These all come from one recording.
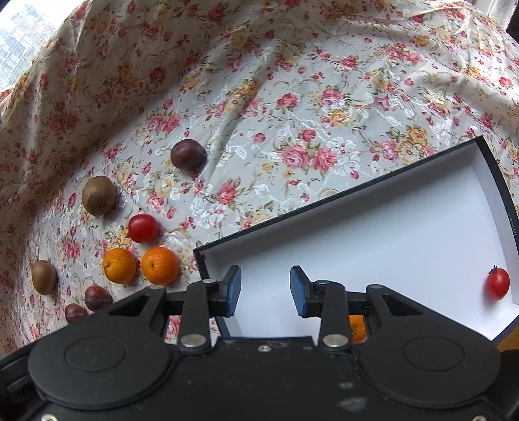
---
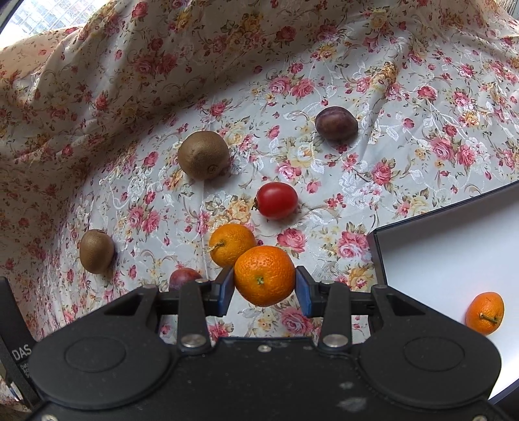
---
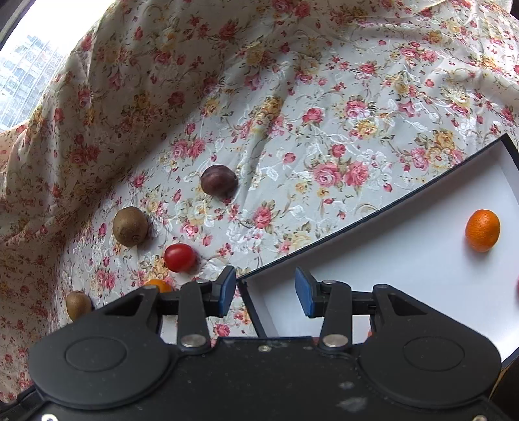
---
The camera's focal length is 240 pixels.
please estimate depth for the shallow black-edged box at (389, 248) The shallow black-edged box at (389, 248) sits about 20.7cm away.
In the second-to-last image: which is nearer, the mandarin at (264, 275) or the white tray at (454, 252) The mandarin, I think.
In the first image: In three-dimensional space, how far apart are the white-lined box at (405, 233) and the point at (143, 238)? Around 27.6cm, point to point.
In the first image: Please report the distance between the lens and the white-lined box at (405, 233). Depth: 21.1cm.
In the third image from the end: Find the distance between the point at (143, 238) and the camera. 24.3cm from the camera.
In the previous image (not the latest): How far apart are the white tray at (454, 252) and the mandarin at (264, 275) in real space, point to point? That's roughly 18.5cm.
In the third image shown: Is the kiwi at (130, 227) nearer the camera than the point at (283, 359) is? no
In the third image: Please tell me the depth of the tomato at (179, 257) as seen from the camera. The tomato at (179, 257) sits about 25.0cm away.
